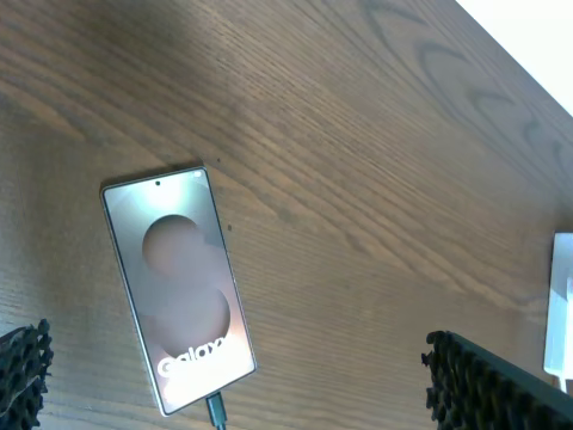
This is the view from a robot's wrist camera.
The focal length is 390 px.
gripper approach distance the phone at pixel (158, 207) (centimetres) ... 17
L/R of the phone w.r.t. gripper ... left
